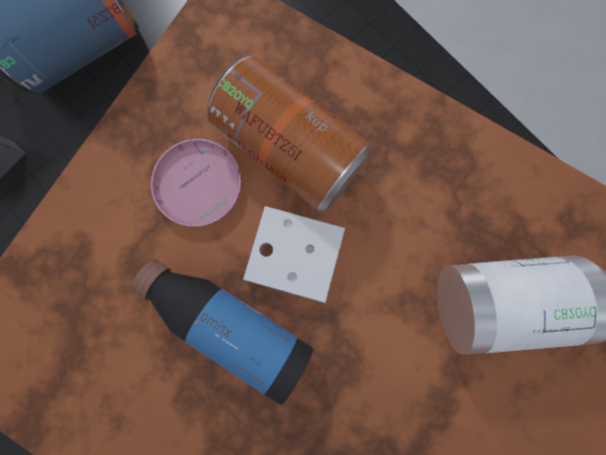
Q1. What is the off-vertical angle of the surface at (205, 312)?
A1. 72°.

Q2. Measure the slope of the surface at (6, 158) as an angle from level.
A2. 90°.

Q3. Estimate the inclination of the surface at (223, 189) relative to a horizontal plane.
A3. 0°.

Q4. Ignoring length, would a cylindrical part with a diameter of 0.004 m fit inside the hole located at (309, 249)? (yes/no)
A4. Yes.

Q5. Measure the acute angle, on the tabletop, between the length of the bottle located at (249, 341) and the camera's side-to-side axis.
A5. 32°.

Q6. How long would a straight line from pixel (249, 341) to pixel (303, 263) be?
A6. 0.074 m.

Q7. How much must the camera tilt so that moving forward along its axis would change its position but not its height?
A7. 82°.

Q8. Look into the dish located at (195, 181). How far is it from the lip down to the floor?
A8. 0.009 m.

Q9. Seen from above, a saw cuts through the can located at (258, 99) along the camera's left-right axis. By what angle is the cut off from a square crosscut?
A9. 51°.

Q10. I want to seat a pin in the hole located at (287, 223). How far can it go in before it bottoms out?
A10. 0.004 m.

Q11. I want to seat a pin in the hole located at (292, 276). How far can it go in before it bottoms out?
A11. 0.005 m.

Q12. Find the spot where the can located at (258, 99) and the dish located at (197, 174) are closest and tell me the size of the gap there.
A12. 0.011 m.

